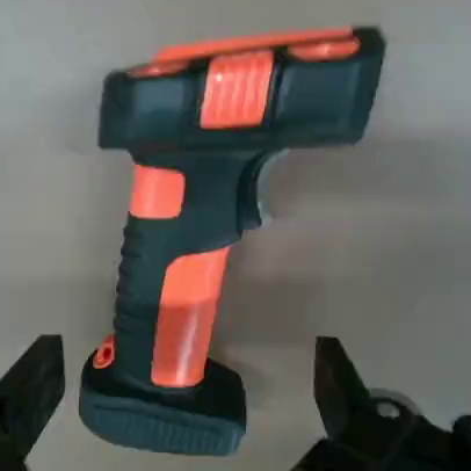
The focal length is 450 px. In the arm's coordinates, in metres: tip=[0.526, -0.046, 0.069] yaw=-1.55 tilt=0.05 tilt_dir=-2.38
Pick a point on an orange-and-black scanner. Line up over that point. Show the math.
Orange-and-black scanner: at (202, 116)
Where the gripper would land: (193, 319)
Gap right in the picture ≈ 0.004 m
Gap up in the picture ≈ 0.078 m
Picture right, in the arm's axes = (cos(yaw), sin(yaw)) = (cos(-1.55), sin(-1.55)) = (0.021, -1.000)
Picture up, in the arm's axes = (-sin(yaw), cos(yaw)) = (1.000, 0.021)
Move = gap right * picture right + gap up * picture up = 0.004 * (0.021, -1.000) + 0.078 * (1.000, 0.021) = (0.078, -0.002) m
Target = tip + move = (0.526, -0.046) + (0.078, -0.002) = (0.604, -0.048) m
Length of the move = sqrt(0.078^2 + (-0.002)^2) = 0.078 m
Lined up before the move (within 0.02 m)? 0.078 >= 0.02, so no
